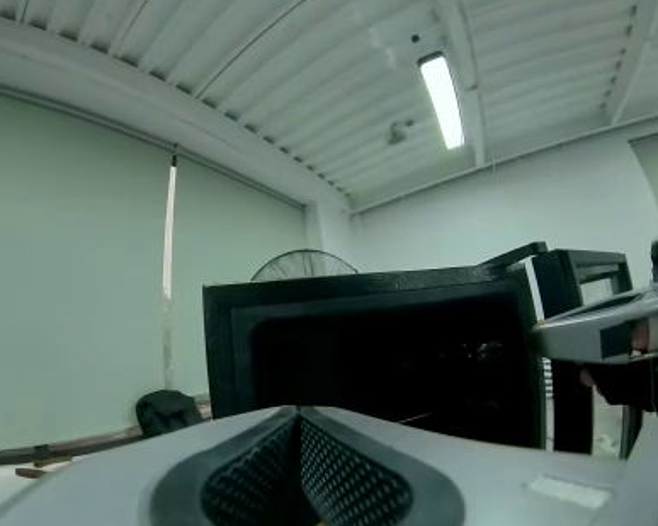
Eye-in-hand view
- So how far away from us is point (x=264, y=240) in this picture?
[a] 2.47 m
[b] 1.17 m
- a
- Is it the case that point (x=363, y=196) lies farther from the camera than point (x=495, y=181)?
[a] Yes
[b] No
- a
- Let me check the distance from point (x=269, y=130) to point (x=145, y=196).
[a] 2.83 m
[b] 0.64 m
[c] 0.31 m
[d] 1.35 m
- d
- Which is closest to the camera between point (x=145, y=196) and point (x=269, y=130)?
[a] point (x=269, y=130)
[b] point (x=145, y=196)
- b
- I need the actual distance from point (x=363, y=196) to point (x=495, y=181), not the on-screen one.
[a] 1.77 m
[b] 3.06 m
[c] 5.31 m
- a
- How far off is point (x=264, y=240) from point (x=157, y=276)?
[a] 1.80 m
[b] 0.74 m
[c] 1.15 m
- c
